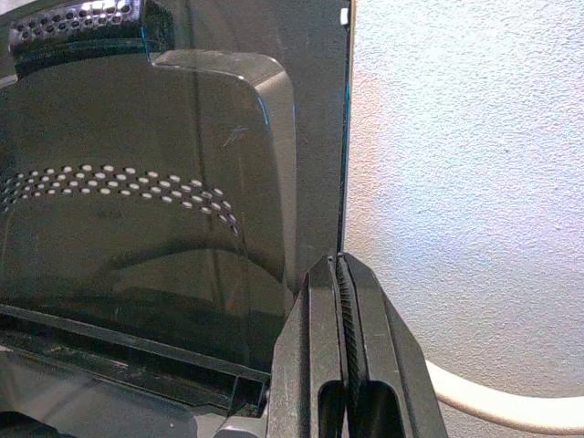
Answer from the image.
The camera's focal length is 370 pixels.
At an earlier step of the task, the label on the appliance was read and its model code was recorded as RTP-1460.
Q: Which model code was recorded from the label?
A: The recorded model code was RTP-1460.
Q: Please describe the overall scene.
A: A dark, glossy panel with rows of small perforations fills the left side of the view, and a pale textured surface occupies the right side. A dark gripper extends upward from the bottom edge near the boundary between them. A light-coloured cable or tube curves across the lower right corner.
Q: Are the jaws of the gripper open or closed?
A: The gripper's jaws appear to be closed, with their tips together.
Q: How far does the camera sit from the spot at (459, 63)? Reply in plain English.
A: Looks like 0.343 m.
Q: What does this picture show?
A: The picture shows a dark gripper in front of a glossy, dark panel with perforations, beside a pale textured surface.
